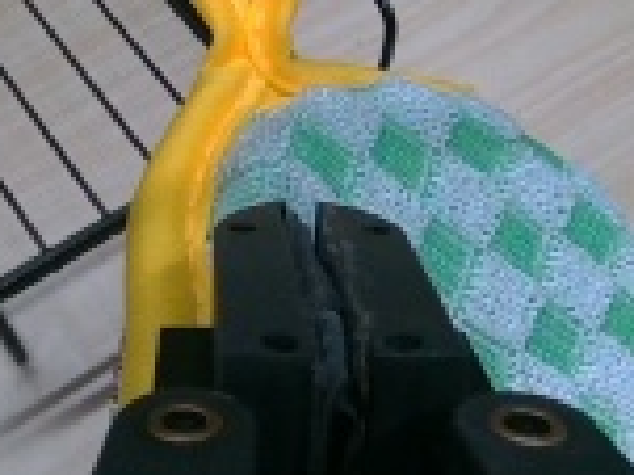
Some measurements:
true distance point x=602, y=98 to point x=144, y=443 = 26.1 centimeters
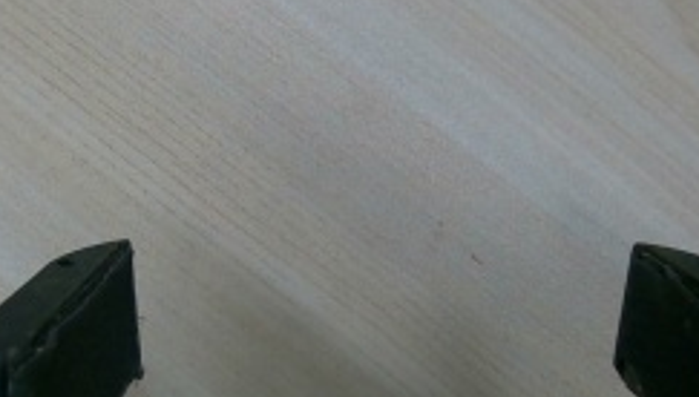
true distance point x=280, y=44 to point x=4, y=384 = 9.7 centimeters
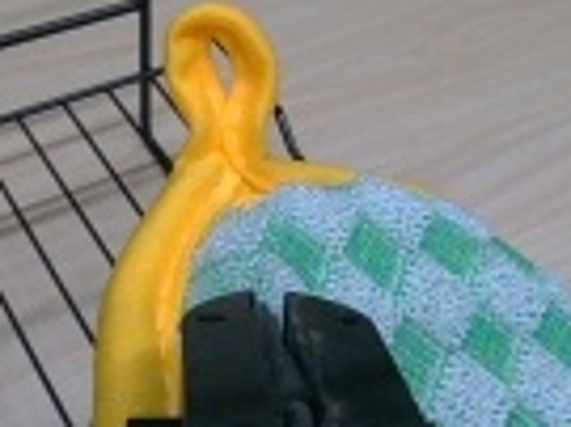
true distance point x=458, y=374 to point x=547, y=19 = 33.9 centimeters
